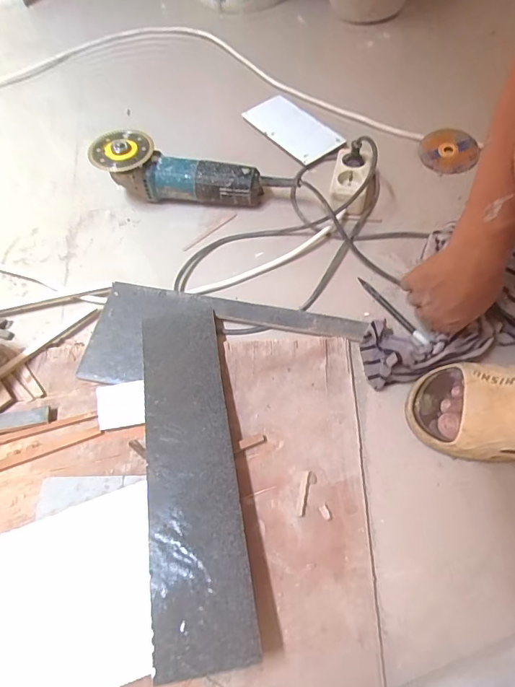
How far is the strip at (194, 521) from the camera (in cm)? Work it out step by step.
Opposite edges: (187, 311), (208, 675)
True size parallel to the image plane ≈ 40.2 cm
Size in the image = √((208 - 187)² + (675 - 311)²) = 365 px
Focal length ≈ 420 px
Distance = focal length · true size / size in the image = 420 · 40.2 / 365 = 46.3 cm
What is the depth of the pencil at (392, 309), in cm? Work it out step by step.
Opposite edges: (358, 280), (427, 343)
True size parallel to the image plane ≈ 12.9 cm
Size in the image = √((427 - 358)² + (343 - 280)²) = 93 px
Distance = focal length · true size / size in the image = 420 · 12.9 / 93 = 58.3 cm
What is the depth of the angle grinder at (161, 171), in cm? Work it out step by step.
Opposite edges: (89, 150), (260, 203)
True size parallel to the image plane ≈ 28.6 cm
Size in the image = √((260 - 89)² + (203 - 150)²) = 179 px
Distance = focal length · true size / size in the image = 420 · 28.6 / 179 = 67.1 cm
